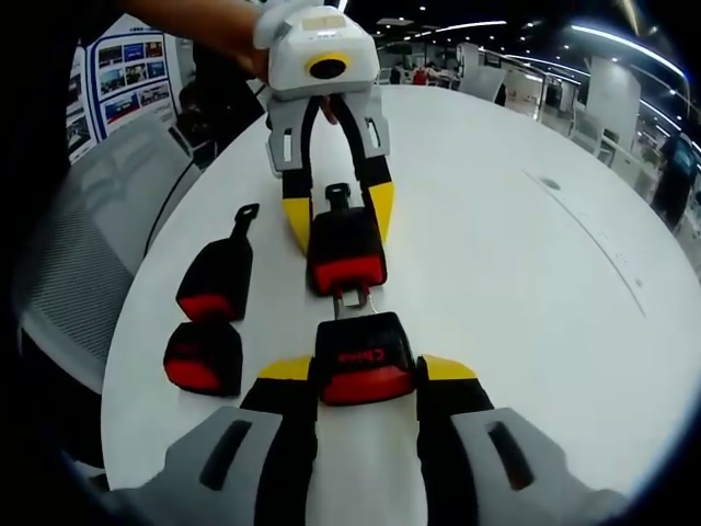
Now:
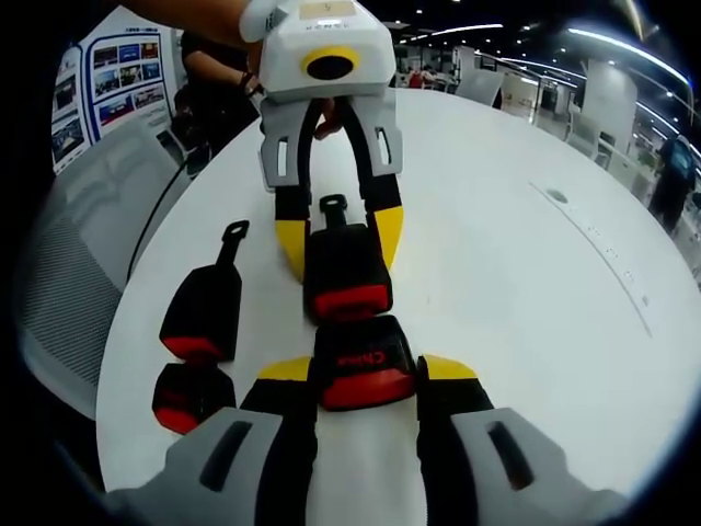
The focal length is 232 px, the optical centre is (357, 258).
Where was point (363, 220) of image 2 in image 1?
[361, 202]
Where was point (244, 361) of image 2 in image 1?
[252, 326]
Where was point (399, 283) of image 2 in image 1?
[394, 258]
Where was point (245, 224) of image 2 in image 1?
[256, 206]
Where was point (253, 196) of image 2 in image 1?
[262, 182]
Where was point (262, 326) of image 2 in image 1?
[270, 291]
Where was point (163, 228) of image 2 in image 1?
[176, 214]
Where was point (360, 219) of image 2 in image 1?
[359, 201]
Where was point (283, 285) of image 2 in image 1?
[289, 259]
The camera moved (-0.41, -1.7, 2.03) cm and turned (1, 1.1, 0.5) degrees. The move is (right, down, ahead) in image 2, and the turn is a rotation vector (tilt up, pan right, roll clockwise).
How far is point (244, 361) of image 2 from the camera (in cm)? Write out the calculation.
In image 1: (252, 326)
Lens distortion: too large to triangulate
Depth ~ 12.4 cm
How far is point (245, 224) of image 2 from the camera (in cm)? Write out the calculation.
In image 1: (256, 206)
Lens distortion: too large to triangulate
Depth ~ 22.0 cm
